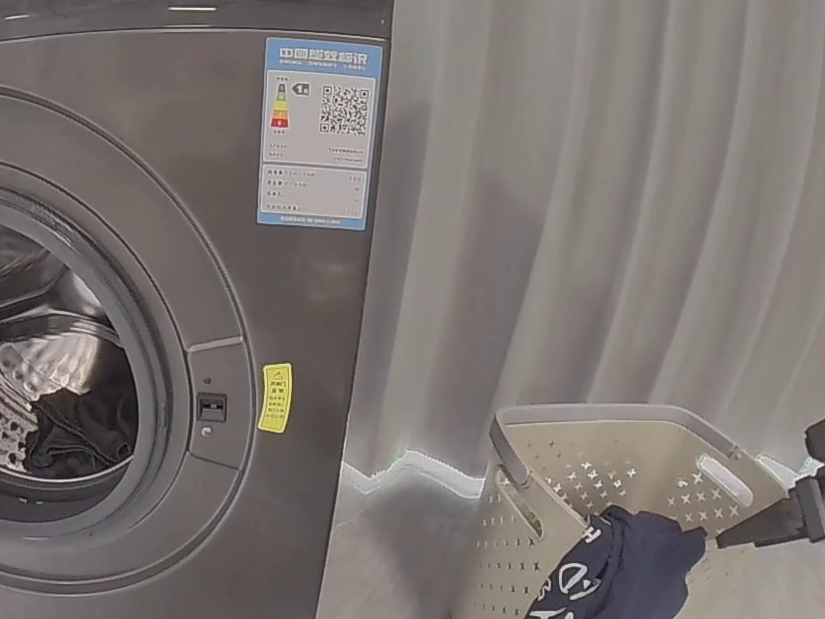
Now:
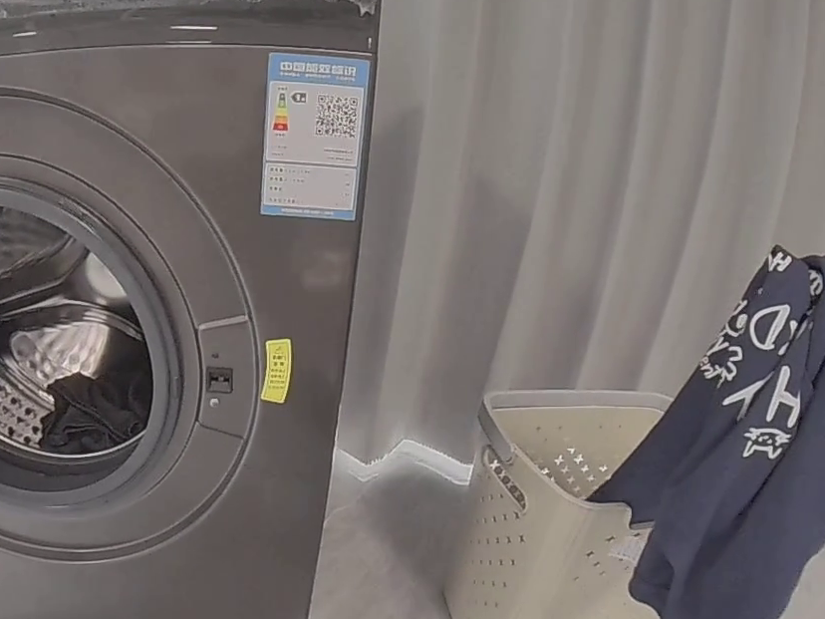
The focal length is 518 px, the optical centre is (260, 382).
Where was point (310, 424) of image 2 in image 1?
[313, 447]
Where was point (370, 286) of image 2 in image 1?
[374, 292]
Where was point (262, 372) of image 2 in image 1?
[259, 399]
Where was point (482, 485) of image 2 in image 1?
[494, 507]
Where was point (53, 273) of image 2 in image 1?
[37, 281]
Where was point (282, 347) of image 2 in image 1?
[281, 371]
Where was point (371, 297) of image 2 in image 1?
[375, 304]
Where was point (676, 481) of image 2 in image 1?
moved
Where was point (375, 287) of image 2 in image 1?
[379, 293]
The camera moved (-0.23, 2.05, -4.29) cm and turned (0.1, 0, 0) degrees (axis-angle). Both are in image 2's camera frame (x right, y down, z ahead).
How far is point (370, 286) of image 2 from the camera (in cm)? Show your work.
Same point in image 1: (374, 292)
Lens distortion: small
With the camera's turn undone = (374, 292) rotated by (-0.1, 0, 0) degrees = (374, 293)
Parallax in y = 293 - 286 = 7 px, too small to triangulate
Depth ≈ 95.0 cm
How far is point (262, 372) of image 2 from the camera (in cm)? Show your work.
Same point in image 1: (259, 399)
Lens distortion: small
With the camera's turn undone = (259, 399) rotated by (-0.1, 0, 0) degrees = (259, 400)
Parallax in y = 400 - 372 = 28 px
Pixels from centre = 400 - 382 = 18 px
Depth = (focal length · move down - pixels from centre · move ahead) / parallax = (518 · 2.05 - 18 · (-4.29)) / 28 = (1061.9 - (-77.22)) / 28 = 1139.12 / 28 = 40.7 cm
